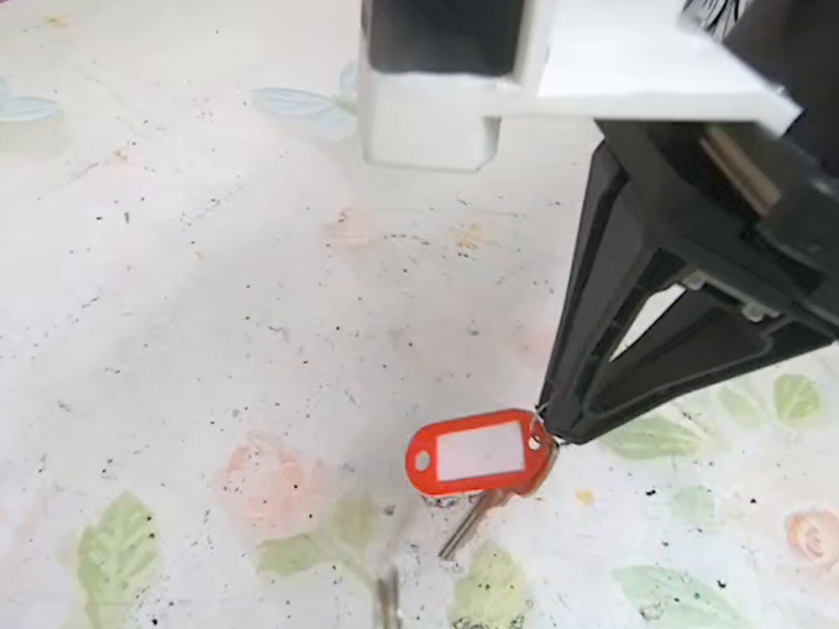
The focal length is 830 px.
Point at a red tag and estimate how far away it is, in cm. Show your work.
Position in the image: (494, 450)
Opposite edges: (406, 457), (554, 449)
Apparent span = √((554 − 406)² + (457 − 449)²) = 148 px
Real span ≈ 4.5 cm
Depth = focal length × real span ÷ apparent span = 830 × 4.5 ÷ 148 = 25.2 cm
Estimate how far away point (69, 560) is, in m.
0.300
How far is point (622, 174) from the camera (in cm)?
21.3
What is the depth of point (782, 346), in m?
0.219
